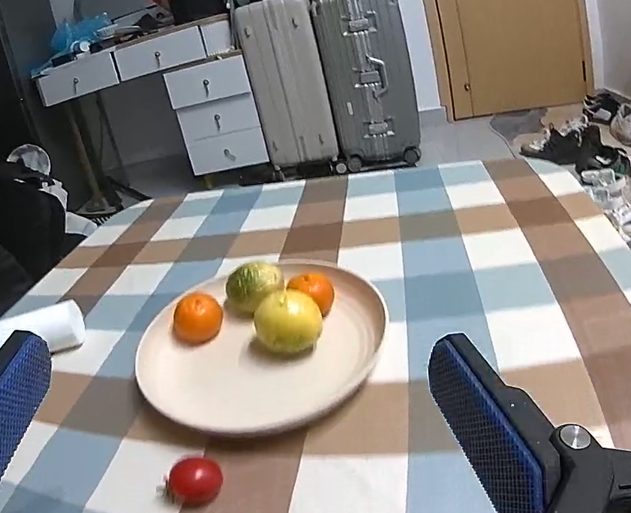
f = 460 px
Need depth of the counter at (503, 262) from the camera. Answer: 0.427m.
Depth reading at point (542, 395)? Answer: 0.283m.
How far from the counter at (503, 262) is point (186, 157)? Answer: 2.281m.
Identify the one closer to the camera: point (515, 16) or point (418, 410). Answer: Point (418, 410).
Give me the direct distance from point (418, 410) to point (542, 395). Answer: 0.090m.
